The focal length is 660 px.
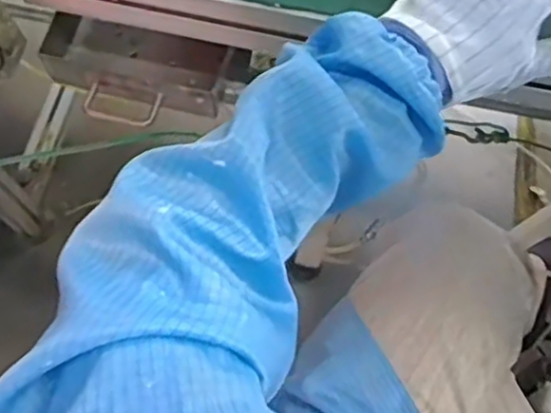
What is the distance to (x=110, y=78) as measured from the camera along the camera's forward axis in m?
0.55

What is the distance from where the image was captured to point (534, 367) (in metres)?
1.03

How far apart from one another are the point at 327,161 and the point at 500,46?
142 millimetres

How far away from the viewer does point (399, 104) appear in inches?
14.65

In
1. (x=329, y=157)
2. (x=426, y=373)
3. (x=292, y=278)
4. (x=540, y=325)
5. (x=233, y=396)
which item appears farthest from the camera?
(x=292, y=278)

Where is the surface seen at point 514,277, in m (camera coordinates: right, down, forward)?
(0.237, 0.069, 0.661)

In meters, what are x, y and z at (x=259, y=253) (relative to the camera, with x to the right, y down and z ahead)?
(-0.007, 0.023, 0.337)

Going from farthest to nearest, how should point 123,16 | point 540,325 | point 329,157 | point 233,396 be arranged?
point 540,325, point 123,16, point 329,157, point 233,396

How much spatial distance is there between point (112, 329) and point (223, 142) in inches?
4.09

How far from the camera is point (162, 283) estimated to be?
1.022 feet

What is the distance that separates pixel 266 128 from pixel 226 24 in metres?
0.15

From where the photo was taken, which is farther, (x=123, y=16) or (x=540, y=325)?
(x=540, y=325)

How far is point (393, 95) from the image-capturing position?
14.63 inches

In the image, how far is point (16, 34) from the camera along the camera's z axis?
1.699 feet

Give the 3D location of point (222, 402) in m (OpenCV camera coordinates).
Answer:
(-0.020, 0.074, 0.269)

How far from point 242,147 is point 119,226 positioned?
0.07 m

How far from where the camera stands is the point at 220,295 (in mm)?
310

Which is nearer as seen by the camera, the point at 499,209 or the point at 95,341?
the point at 95,341

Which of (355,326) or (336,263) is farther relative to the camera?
(336,263)

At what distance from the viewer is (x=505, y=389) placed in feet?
2.11

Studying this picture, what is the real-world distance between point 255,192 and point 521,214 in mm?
1014

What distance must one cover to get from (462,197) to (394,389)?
765mm

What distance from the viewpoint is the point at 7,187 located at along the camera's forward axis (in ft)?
3.16
